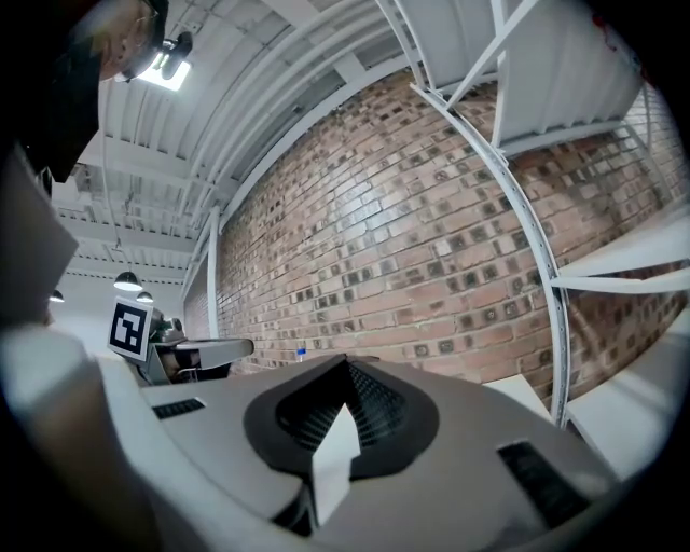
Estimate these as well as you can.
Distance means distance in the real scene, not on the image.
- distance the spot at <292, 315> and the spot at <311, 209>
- 58 cm
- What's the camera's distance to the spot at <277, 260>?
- 96 cm
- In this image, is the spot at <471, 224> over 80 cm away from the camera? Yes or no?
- no
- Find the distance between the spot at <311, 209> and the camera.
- 83 cm
